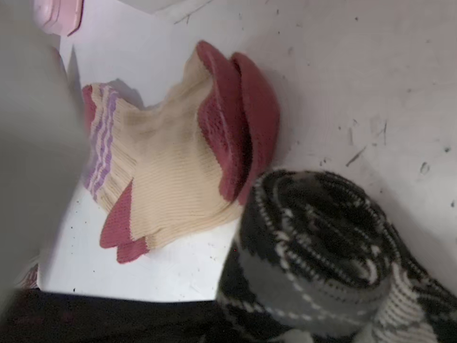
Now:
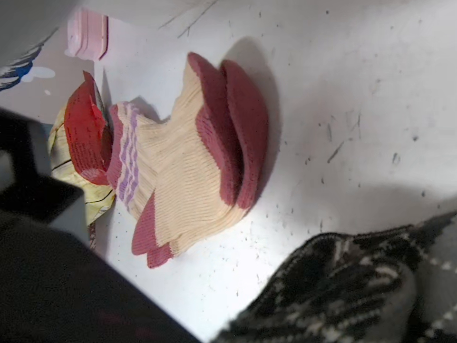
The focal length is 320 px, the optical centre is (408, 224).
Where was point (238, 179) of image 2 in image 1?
[242, 175]
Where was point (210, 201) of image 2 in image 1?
[203, 196]
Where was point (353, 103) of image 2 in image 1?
[379, 110]
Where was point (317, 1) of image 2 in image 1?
[345, 6]
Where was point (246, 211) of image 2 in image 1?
hidden
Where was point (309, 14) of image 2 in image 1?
[335, 18]
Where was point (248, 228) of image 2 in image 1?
hidden
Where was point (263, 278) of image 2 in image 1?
hidden
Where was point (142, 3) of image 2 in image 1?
out of view
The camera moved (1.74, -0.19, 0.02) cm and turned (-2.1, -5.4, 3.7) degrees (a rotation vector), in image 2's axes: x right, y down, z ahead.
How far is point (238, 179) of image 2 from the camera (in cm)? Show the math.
Same point in image 1: (242, 175)
Lens distortion: small
Corrected for the turn = (242, 175) rotated by (2.1, 5.4, -3.7) degrees = (275, 175)
Disparity in x = 275 - 238 = 37 px
Pixels from centre = 275 - 408 = -133 px
Depth = (focal length * move right - pixels from centre * move ahead) / disparity = (320 * 1.74 - (-133) * 0.02) / 37 = (556.8 - (-2.66)) / 37 = 559.46 / 37 = 15.1 cm
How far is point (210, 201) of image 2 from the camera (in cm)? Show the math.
Same point in image 1: (203, 196)
Lens distortion: small
Corrected for the turn = (203, 196) rotated by (2.1, 5.4, -3.7) degrees = (241, 198)
Disparity in x = 241 - 210 = 31 px
Pixels from centre = 241 - 408 = -167 px
Depth = (focal length * move right - pixels from centre * move ahead) / disparity = (320 * 1.74 - (-167) * 0.02) / 31 = (556.8 - (-3.34)) / 31 = 560.14 / 31 = 18.1 cm
